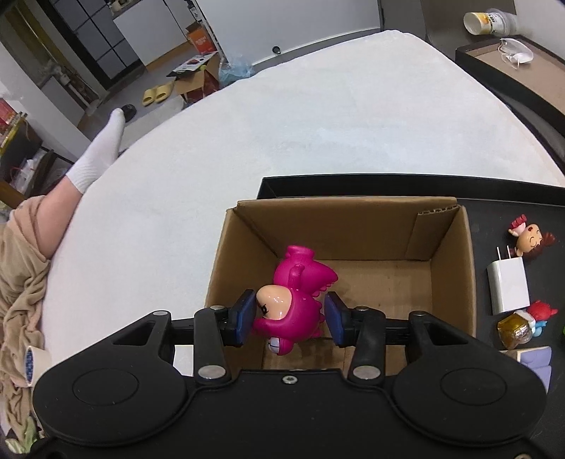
**Question:** The black tray at (512, 212) or pixel (165, 31): which one is nearer the camera? Answer in JSON.
**Answer:** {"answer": "black tray at (512, 212)"}

**Question:** For this image, determine the depth of the white charger plug at (509, 286). (Unit: cm) Round it. Answer in JSON.
**Answer:** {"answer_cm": 17}

**Question:** how much deeper in the frame is pixel (213, 45) than the cardboard box at (448, 268)
(Unit: cm) Round it. Answer in JSON.
**Answer:** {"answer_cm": 130}

**Question:** Can you tell me which is farther away, the pink figurine at (300, 282) or pixel (173, 160)? Answer in JSON.
**Answer:** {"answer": "pixel (173, 160)"}

**Question:** Compute the depth of pixel (142, 157) in camera coordinates. (Unit: cm) Round it. Answer in JSON.
**Answer:** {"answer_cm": 44}

**Question:** Okay, pixel (387, 285) versus pixel (91, 133): which one's closer to the camera? Answer in JSON.
**Answer:** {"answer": "pixel (387, 285)"}

**Question:** Say the depth of pixel (182, 299). (Unit: cm) Round it. Answer in JSON.
**Answer:** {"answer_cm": 28}

